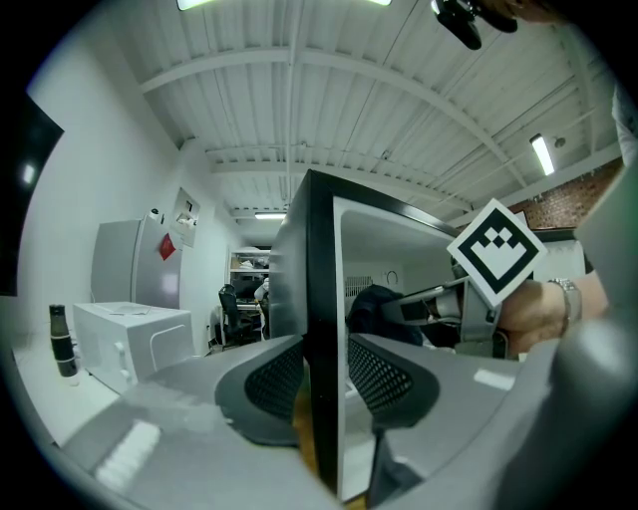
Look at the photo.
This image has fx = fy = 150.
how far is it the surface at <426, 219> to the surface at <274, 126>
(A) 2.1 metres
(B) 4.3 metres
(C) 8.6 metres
A
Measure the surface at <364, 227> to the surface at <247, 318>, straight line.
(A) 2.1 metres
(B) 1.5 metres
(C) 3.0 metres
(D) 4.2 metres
C
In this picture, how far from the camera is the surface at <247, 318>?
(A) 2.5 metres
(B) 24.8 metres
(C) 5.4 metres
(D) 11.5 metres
A
